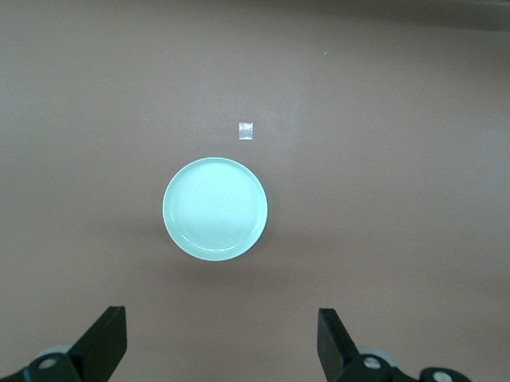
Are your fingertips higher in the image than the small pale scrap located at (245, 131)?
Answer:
no
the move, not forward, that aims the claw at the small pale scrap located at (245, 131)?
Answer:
1.3 centimeters to the right, 13.4 centimeters up
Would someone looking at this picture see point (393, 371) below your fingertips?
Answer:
yes
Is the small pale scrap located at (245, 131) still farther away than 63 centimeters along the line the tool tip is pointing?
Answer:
no
